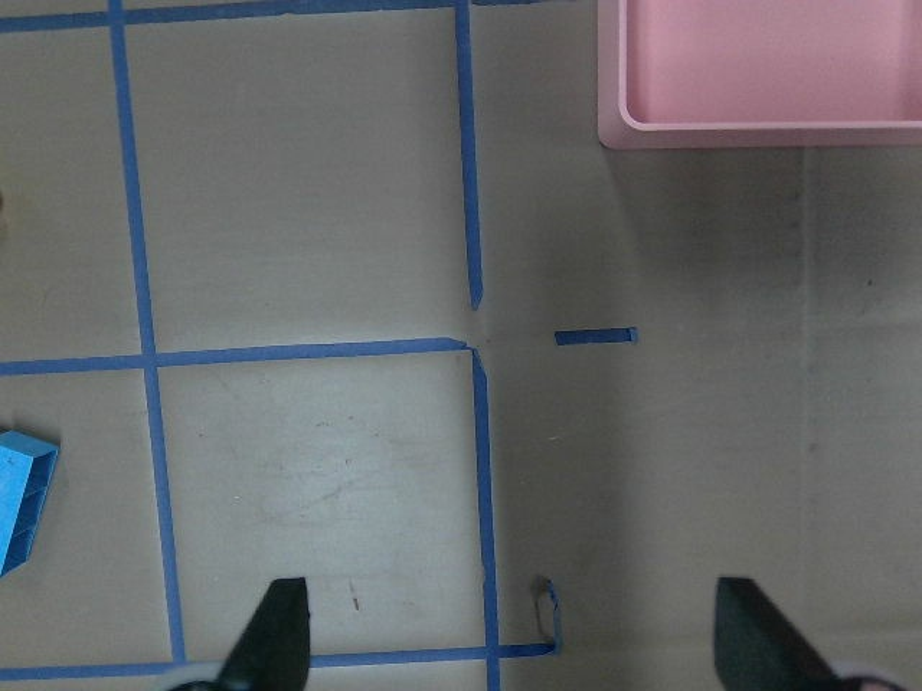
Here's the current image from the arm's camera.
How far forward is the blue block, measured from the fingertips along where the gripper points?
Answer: approx. 29.8 cm
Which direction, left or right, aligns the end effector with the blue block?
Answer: left
